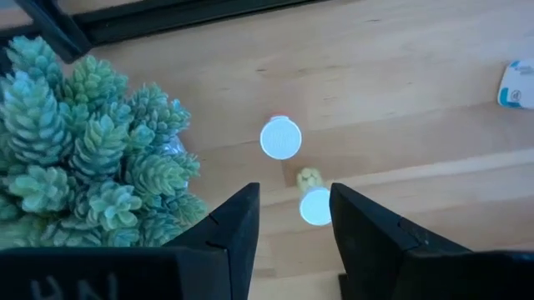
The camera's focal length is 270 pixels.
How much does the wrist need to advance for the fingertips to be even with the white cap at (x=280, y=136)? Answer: About 0.066m.
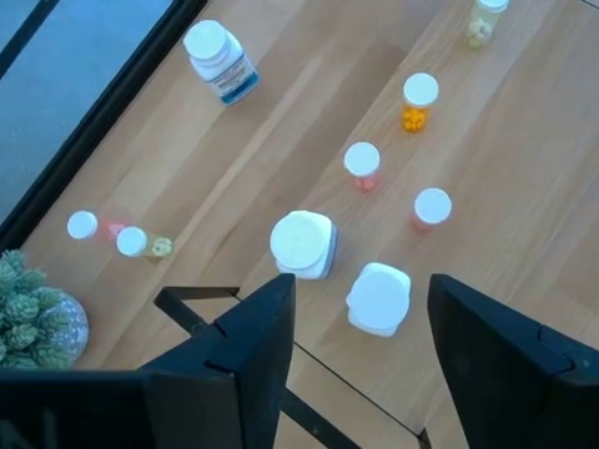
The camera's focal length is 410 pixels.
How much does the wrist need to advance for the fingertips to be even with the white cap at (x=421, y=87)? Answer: About 0.233m.
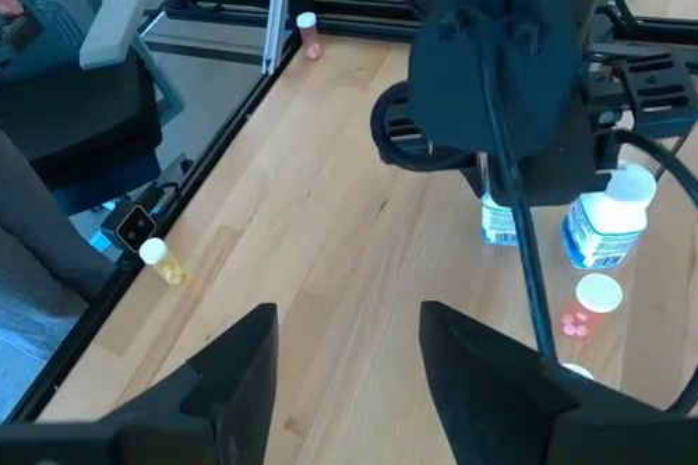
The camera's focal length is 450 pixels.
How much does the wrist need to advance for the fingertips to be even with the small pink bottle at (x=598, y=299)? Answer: About 0.173m.
